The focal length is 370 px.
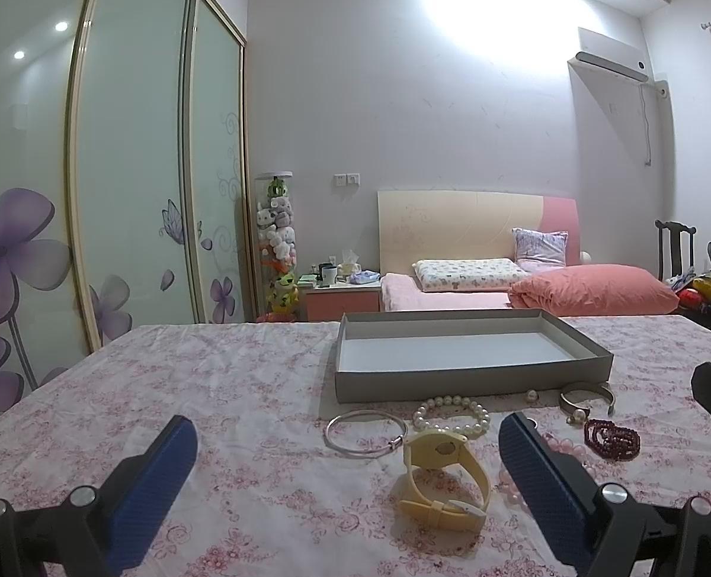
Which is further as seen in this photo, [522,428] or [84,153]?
[84,153]

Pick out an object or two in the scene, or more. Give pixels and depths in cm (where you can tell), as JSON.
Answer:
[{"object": "shallow grey tray", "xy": [470, 382], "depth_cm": 34.5}, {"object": "silver bangle", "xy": [367, 434]}, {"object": "pearl bracelet", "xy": [451, 415]}, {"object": "yellow watch", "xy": [444, 480], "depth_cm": 23.5}, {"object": "dark red bead bracelet", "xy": [612, 438]}]

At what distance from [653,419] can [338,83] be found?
8.300ft

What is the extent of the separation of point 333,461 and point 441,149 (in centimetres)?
238.0

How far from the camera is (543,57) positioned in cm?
210.7

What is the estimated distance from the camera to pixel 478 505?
20.6 centimetres

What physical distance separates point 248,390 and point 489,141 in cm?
244.5

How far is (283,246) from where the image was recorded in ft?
7.328

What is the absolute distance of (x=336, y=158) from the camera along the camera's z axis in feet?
7.652

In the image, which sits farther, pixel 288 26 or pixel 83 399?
pixel 288 26

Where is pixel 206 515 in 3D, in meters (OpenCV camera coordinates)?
(-0.103, 0.154, 0.199)

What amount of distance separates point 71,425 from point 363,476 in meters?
0.317

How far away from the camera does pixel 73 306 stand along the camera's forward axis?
0.775 meters

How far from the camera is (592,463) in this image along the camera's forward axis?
0.225 metres

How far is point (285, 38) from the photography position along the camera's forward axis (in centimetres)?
215.0

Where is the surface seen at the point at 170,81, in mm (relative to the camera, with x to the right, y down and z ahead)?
(-825, -960, 1301)

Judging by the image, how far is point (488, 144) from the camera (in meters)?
2.275

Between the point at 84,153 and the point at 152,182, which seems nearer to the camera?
the point at 84,153
